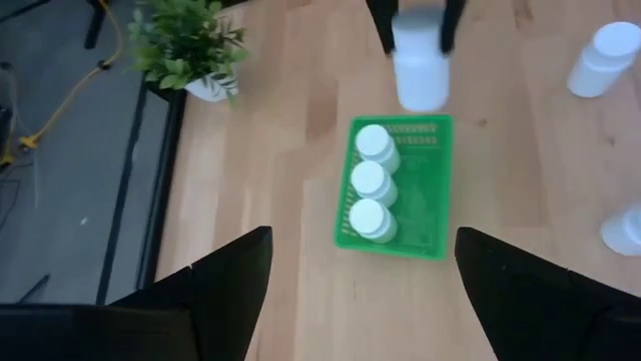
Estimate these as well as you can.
depth reading for the green basket (centimetres): 37
the cap at x=366, y=212 aperture needed (centimetres): 3
the cap at x=366, y=212 depth (from camera) (centimetres): 33
distance camera to the bottle at x=606, y=58 (centimetres): 29
